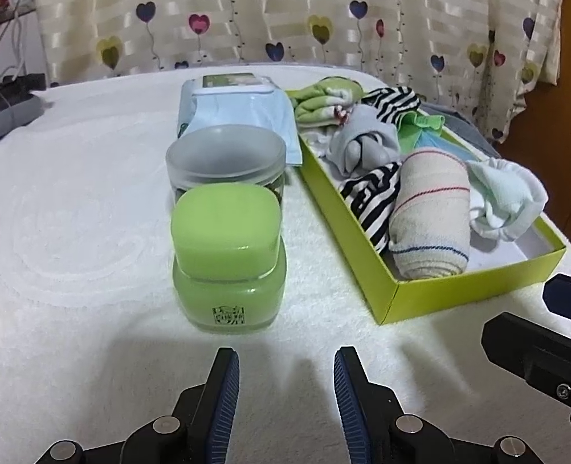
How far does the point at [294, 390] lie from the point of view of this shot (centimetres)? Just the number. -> 14.8
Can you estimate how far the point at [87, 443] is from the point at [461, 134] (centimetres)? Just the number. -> 87.5
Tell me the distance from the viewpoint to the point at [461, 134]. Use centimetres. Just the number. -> 74.7
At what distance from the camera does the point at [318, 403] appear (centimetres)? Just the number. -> 14.3
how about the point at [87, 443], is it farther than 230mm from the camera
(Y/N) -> N
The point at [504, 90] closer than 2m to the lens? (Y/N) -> Y
